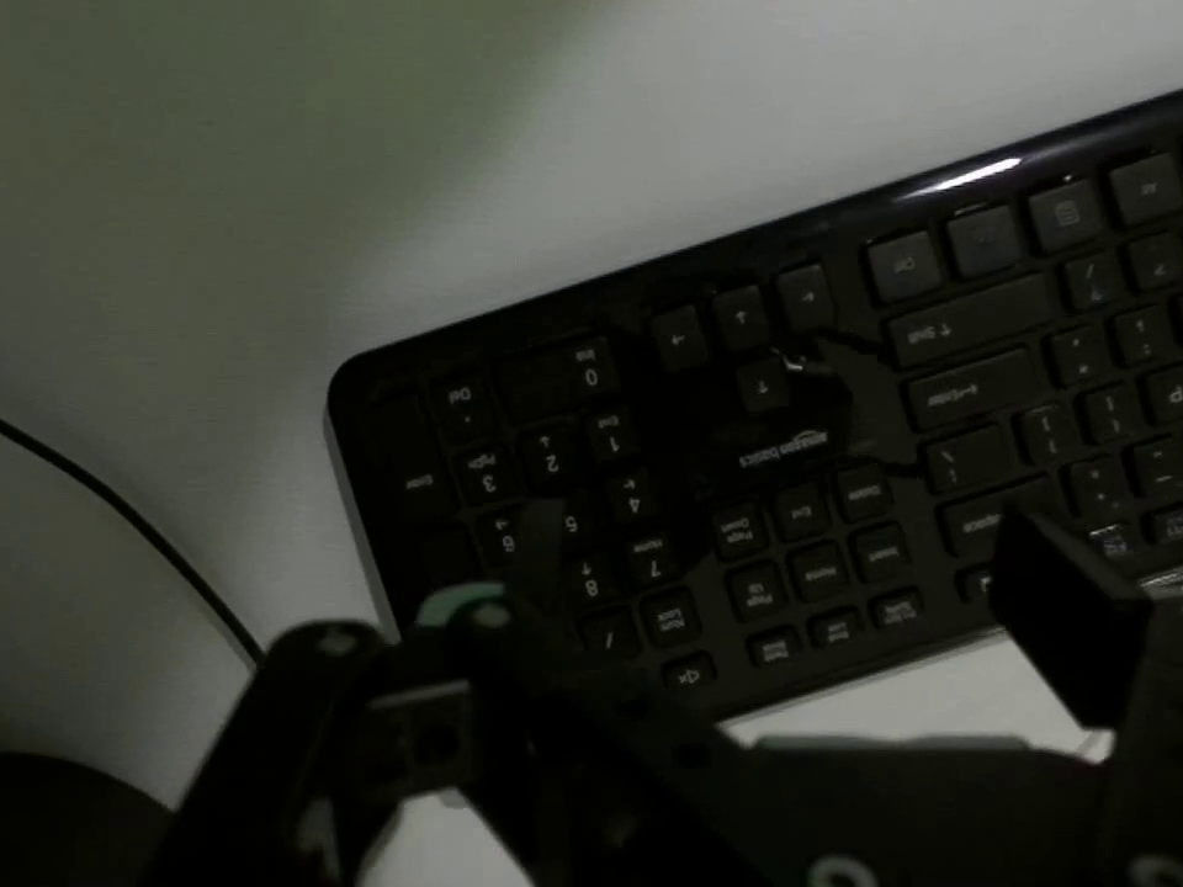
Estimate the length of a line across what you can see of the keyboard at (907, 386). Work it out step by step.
True size ≈ 13.4 cm
Edges: (848, 199), (987, 633)
Size in pixels = √((987 − 848)² + (633 − 199)²) = 456 px
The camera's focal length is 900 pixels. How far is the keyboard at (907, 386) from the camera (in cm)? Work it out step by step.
Distance from the camera = focal length × true size ÷ size in pixels = 900 × 13.4 ÷ 456 = 26.4 cm
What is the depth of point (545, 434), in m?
0.259
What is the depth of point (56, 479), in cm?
27.6
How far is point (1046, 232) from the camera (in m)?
0.255
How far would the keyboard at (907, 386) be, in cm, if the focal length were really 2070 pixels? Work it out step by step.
Distance from the camera = focal length × true size ÷ size in pixels = 2070 × 13.4 ÷ 456 = 60.8 cm
